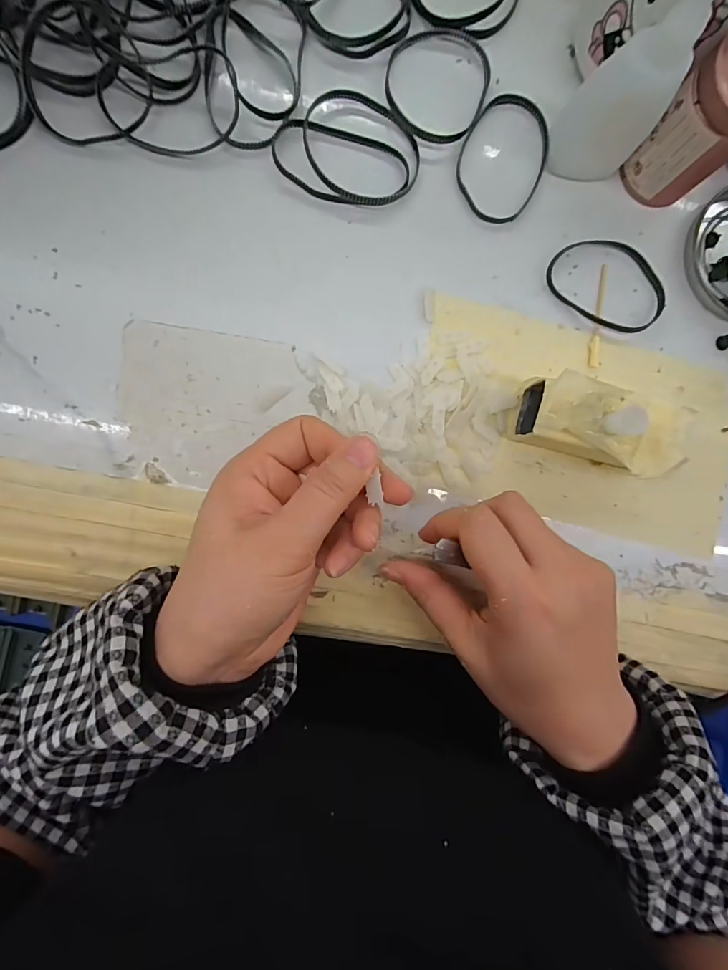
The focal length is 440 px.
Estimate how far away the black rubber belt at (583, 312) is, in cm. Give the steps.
Opposite edges: (546, 285), (663, 285)
True span: about 6.7 cm
Apparent span = 663 - 546 = 117 px
Depth = focal length * true span / apparent span = 440 * 6.7 / 117 = 25.2 cm
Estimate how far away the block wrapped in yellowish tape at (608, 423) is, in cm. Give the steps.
Opposite edges: (515, 405), (684, 455)
True span: about 9.6 cm
Apparent span = sqrt((684 - 515)^2 + (455 - 405)^2) = 176 px
Depth = focal length * true span / apparent span = 440 * 9.6 / 176 = 24.0 cm
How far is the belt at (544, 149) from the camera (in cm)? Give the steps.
Opposite edges: (527, 97), (481, 221)
True span: about 7.3 cm
Apparent span = sqrt((527 - 481)^2 + (221 - 97)^2) = 132 px
Depth = focal length * true span / apparent span = 440 * 7.3 / 132 = 24.3 cm
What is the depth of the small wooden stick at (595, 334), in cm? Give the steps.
Opposite edges: (601, 265), (593, 371)
True span: about 6.2 cm
Apparent span = sqrt((601 - 593)^2 + (371 - 265)^2) = 106 px
Depth = focal length * true span / apparent span = 440 * 6.2 / 106 = 25.7 cm
